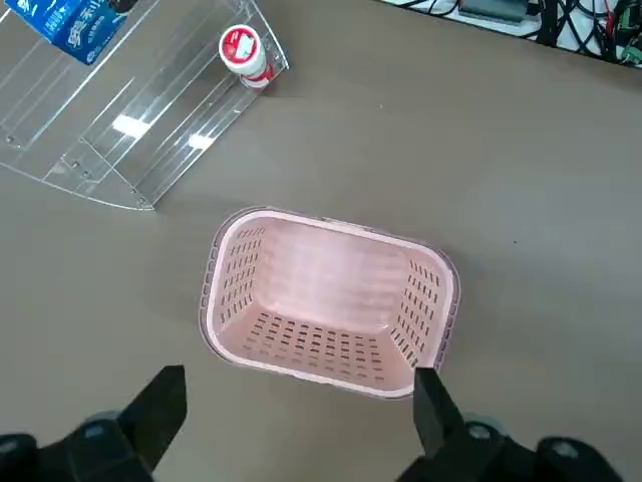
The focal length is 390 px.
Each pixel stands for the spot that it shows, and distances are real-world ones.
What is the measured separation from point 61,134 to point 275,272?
406 millimetres

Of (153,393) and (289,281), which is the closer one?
(153,393)

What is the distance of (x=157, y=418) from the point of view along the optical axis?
0.117m

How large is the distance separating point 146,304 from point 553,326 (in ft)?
2.223

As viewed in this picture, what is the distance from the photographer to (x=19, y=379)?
0.673 m

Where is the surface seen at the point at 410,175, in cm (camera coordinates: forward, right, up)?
(61.6, 13.9, 11.3)

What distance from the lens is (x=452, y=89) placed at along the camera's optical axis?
59.9 centimetres

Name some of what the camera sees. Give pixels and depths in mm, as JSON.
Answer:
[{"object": "blue packet", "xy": [70, 21], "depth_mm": 358}]

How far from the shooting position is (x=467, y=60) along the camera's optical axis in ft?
1.946

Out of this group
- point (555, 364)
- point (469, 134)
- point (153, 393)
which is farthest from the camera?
point (555, 364)

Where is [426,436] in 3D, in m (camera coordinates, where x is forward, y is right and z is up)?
(0.119, 0.032, -0.058)

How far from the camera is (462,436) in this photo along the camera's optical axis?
94mm

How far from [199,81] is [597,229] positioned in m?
0.672

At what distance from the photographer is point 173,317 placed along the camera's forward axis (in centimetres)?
65.4

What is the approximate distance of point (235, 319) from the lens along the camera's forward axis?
0.540m

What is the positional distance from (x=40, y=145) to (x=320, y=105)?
0.452 metres

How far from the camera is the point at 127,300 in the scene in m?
0.652

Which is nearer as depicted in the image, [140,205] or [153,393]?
[153,393]
